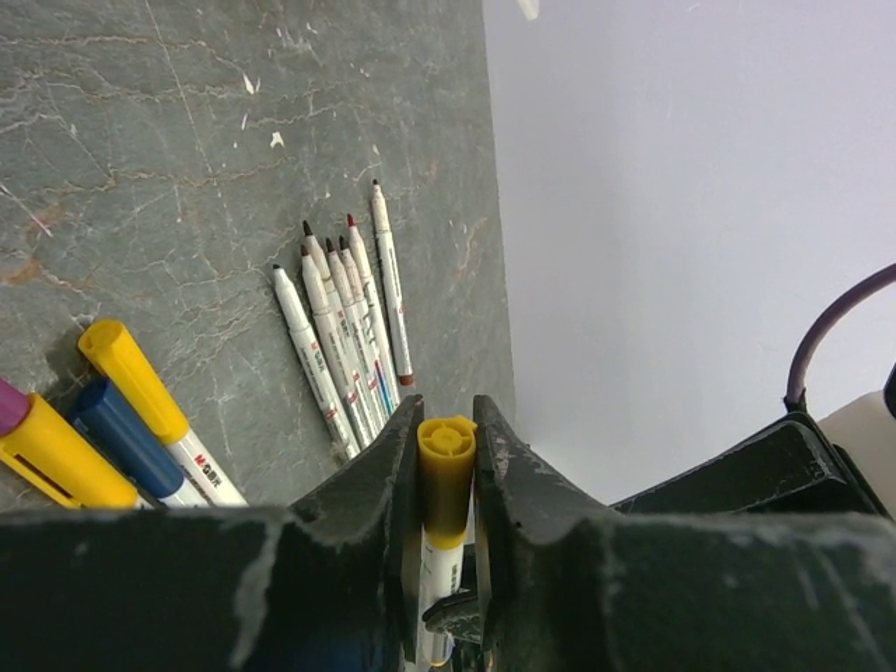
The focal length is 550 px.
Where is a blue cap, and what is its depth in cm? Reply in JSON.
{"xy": [119, 433], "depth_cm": 14.9}
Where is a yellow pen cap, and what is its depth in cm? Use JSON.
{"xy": [45, 451], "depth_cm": 13.0}
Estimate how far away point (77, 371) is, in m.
0.149
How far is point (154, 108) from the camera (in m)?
0.178
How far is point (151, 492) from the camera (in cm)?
16.3
